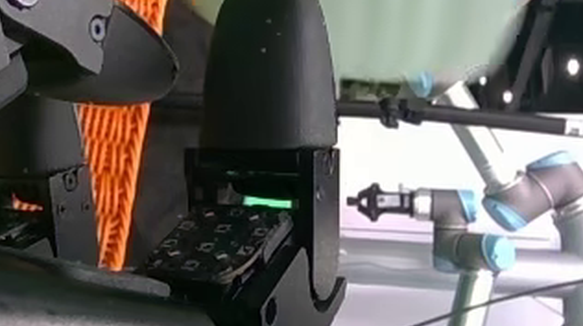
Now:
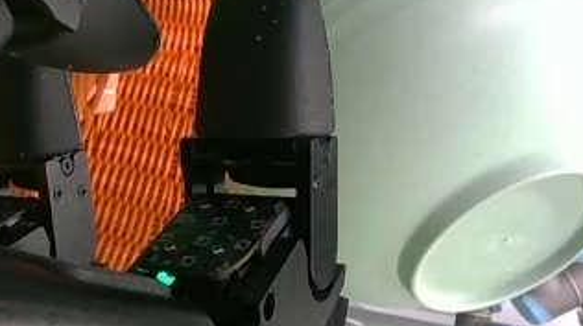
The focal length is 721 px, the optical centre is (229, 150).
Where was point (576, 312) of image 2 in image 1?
[549, 214]
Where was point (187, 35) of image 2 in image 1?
out of view
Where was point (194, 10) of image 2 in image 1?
out of view
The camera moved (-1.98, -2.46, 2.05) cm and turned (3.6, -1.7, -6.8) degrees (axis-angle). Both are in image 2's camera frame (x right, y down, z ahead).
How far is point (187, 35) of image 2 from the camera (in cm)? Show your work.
Match in image 1: out of view, so can't triangulate
Estimated depth: about 48.8 cm
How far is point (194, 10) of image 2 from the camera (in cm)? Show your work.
Match in image 1: out of view, so can't triangulate
Estimated depth: about 49.0 cm
